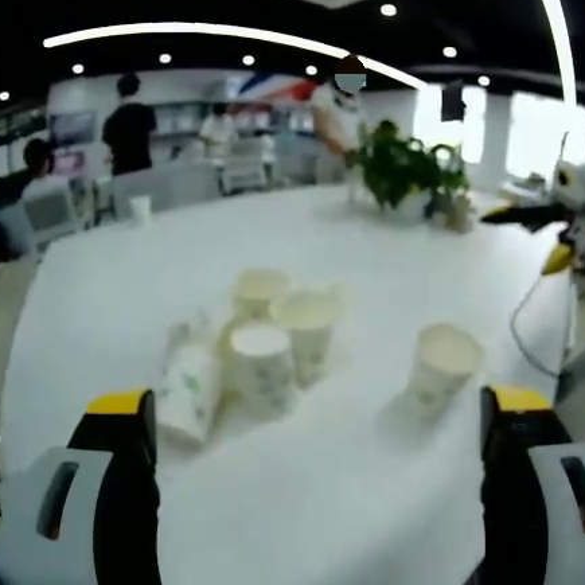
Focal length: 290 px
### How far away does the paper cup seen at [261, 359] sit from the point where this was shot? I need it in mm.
240 mm.

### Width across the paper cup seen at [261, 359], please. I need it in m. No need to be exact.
0.05 m.

